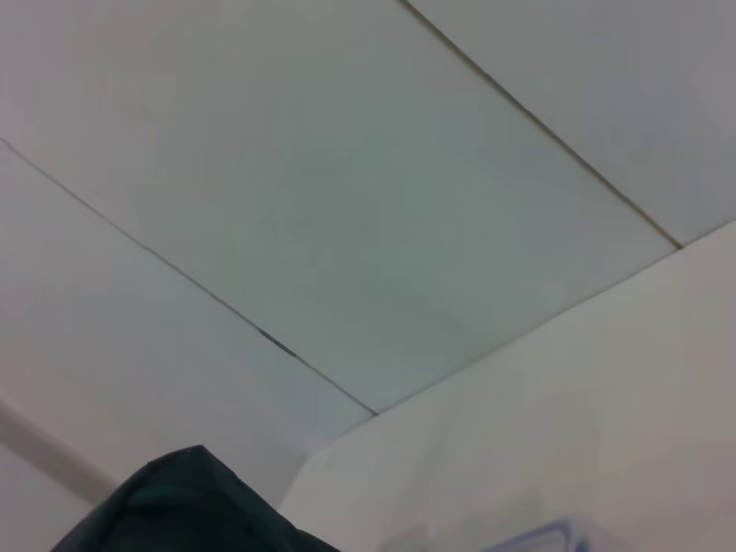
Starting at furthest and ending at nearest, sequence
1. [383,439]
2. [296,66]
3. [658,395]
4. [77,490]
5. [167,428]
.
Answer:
[77,490] > [167,428] > [383,439] > [296,66] > [658,395]

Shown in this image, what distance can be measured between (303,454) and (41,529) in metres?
0.660

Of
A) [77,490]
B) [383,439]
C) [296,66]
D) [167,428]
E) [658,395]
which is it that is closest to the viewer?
[658,395]

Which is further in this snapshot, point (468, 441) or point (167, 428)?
point (167, 428)

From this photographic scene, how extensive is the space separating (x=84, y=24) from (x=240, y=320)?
0.285m

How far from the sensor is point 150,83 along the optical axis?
1.580ft

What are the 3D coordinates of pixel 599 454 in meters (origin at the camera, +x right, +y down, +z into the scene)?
(0.114, 0.090, 0.357)

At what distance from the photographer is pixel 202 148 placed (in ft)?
1.664

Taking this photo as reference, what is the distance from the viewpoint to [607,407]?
1.239 ft

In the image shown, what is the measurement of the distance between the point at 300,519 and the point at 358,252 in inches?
11.44

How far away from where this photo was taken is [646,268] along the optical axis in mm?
433

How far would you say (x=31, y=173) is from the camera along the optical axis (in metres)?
0.611

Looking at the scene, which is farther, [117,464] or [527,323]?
[117,464]

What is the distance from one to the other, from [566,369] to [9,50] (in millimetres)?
451

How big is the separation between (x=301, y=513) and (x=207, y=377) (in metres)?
0.183

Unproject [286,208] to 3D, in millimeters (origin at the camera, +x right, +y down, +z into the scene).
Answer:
(-66, -52, 519)

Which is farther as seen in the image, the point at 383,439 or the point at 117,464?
the point at 117,464

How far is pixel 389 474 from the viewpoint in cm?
55.8

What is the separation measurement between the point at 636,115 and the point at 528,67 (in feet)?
0.201

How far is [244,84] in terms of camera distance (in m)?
0.451

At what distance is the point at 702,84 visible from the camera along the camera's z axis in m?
0.341

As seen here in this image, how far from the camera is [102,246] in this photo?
65.1cm

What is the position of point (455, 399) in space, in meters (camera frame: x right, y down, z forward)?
(0.063, 0.095, 0.546)
